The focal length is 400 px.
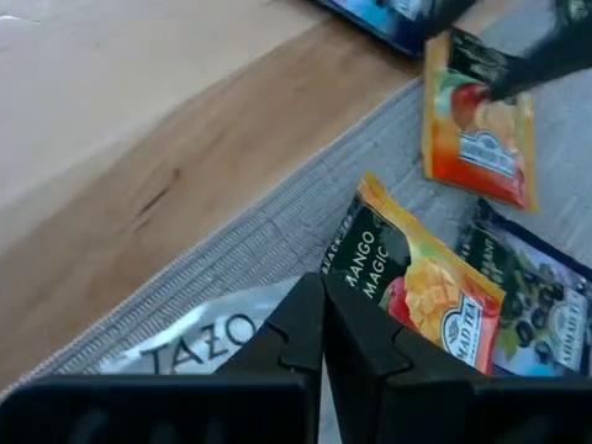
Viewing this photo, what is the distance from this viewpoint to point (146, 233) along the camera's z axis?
0.115m

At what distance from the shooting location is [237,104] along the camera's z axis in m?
0.137

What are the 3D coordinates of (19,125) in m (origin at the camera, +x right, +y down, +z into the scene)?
(-0.076, -0.027, 0.108)

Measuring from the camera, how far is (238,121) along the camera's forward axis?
13.5 cm

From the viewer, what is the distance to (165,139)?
124mm

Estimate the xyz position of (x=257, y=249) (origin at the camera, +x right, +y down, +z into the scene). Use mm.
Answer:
(-12, 9, 127)

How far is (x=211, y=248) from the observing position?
4.79 inches

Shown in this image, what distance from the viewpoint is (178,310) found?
0.113m

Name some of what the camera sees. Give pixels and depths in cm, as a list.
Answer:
- black sachet [534, 313]: 16.5 cm
- orange-yellow mango sachet [423, 290]: 13.8 cm

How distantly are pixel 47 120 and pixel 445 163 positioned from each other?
14.2 cm

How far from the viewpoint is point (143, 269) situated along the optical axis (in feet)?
0.369

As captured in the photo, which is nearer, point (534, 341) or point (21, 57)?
point (21, 57)

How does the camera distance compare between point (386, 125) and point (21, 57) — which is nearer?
point (21, 57)

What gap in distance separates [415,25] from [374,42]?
0.071ft

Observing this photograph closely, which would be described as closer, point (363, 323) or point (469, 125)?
point (363, 323)

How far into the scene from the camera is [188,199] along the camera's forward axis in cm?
12.2

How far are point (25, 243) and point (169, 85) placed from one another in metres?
0.063

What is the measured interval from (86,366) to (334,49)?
5.47 inches
